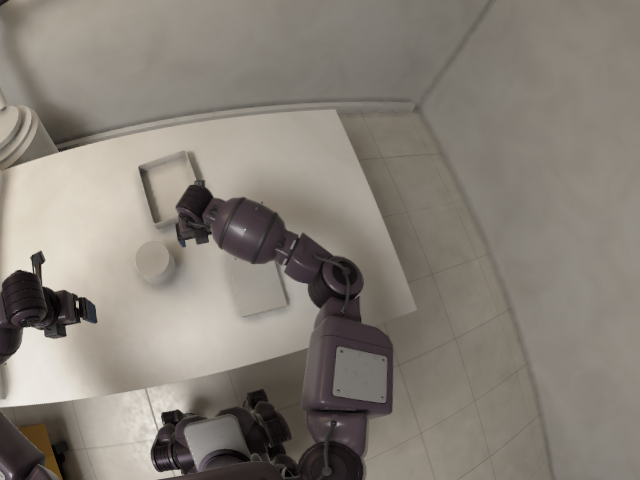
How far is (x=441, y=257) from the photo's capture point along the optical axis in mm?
2066

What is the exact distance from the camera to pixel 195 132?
1.113 meters

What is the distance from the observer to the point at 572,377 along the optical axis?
156.0 centimetres

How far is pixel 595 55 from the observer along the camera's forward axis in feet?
3.498

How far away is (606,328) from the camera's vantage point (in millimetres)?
1325

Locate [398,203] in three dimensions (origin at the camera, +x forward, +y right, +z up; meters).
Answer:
(2.136, 0.532, 0.248)

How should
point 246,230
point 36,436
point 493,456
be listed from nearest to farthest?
point 246,230 < point 36,436 < point 493,456

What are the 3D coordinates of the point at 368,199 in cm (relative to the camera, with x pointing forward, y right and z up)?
(119.2, 18.2, 15.2)

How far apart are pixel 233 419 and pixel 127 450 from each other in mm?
884

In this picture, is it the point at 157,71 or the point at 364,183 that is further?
the point at 157,71

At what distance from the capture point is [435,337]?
1837mm

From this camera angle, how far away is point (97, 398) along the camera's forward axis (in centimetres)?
123.1

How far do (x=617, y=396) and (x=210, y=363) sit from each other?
7.420 ft

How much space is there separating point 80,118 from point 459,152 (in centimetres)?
266.8

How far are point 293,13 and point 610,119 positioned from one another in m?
1.790

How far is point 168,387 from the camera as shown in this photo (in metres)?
1.368

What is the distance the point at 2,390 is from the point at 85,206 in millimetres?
703

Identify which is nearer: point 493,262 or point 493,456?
point 493,456

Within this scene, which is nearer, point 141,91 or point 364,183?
point 364,183

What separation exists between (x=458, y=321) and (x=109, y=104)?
2.568 metres

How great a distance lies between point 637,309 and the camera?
112.5 centimetres

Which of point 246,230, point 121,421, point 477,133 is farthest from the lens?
point 477,133

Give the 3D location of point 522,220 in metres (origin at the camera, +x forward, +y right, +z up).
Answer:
(1.864, 1.354, 0.130)
